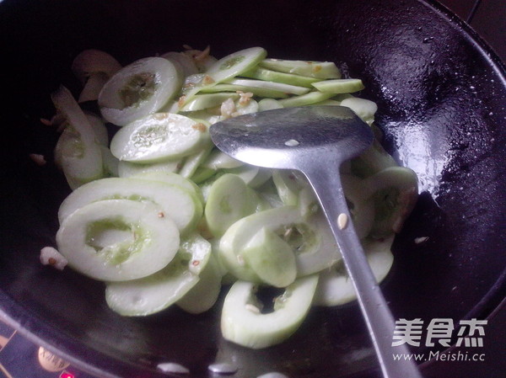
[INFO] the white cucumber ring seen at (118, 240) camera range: 14.5 in.
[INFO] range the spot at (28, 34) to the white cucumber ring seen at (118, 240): 5.6 in.
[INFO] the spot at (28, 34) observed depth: 16.1 in.
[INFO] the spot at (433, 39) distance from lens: 17.6 in.
